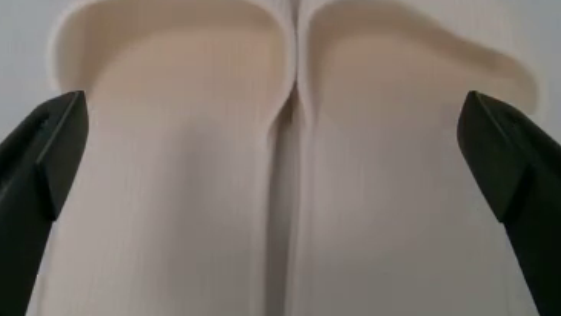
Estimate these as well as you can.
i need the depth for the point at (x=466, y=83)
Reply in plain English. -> The camera's distance to the point at (x=466, y=83) comes out to 23.6 centimeters.
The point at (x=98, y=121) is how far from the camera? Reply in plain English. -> Along the camera's viewing axis, the point at (x=98, y=121) is 20.3 centimeters out.
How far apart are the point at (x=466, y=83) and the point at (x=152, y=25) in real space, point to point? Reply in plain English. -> Taking depth into account, the point at (x=466, y=83) and the point at (x=152, y=25) are 14.9 centimeters apart.
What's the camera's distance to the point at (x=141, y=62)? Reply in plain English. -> From the lens, the point at (x=141, y=62) is about 22.5 centimeters away.
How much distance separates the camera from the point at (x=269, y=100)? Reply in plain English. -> The point at (x=269, y=100) appears at a camera distance of 21.8 centimeters.
